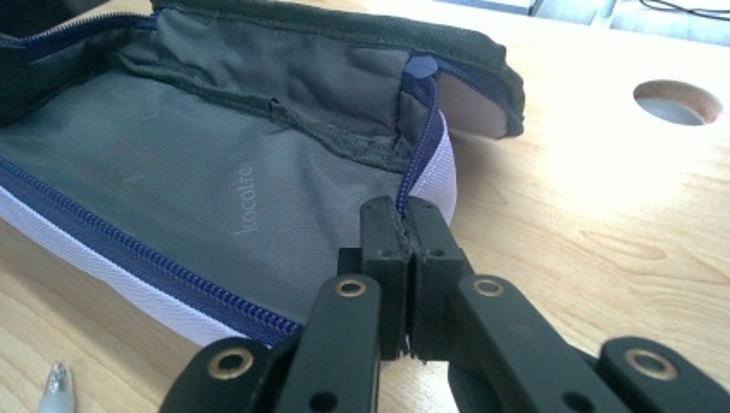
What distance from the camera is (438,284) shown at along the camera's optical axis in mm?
74

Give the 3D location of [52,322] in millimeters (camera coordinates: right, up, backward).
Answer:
(-148, -55, -177)

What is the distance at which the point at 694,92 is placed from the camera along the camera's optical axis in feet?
0.827

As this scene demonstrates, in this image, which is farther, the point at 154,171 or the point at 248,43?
the point at 248,43

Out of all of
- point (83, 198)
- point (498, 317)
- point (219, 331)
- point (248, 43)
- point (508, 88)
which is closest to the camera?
point (498, 317)

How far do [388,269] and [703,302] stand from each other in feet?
0.551

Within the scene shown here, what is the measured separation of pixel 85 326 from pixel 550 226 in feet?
0.757

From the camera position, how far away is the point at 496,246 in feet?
0.604

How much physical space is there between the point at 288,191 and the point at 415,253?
2.82 inches

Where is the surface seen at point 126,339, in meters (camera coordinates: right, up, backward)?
(-0.108, -0.060, -0.168)

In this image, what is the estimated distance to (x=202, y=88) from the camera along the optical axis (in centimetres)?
18.7

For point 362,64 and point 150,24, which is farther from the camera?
point 150,24

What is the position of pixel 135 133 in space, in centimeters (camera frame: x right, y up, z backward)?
(-10.5, 3.4, -17.0)

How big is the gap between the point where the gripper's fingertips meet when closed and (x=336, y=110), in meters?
0.076

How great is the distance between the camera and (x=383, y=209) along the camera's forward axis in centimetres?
9.4

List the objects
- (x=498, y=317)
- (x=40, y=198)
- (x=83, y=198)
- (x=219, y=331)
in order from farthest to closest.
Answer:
(x=83, y=198)
(x=40, y=198)
(x=219, y=331)
(x=498, y=317)

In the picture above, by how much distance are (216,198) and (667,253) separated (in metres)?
0.203

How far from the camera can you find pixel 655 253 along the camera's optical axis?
176mm

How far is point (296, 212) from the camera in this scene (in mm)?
129

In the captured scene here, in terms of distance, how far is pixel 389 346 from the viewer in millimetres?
76

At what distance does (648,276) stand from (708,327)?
2.7 centimetres

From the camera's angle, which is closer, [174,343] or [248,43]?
[174,343]

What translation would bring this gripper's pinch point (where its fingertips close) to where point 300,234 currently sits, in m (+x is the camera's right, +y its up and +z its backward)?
(-0.029, -0.001, -0.009)

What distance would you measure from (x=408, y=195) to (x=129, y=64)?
0.178 meters

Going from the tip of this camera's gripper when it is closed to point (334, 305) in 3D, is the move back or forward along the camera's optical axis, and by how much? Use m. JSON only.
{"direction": "back", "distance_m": 0.048}

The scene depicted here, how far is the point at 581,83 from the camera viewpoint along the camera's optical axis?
0.264m

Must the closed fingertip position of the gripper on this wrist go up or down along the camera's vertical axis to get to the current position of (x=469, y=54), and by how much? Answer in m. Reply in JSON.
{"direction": "up", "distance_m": 0.074}
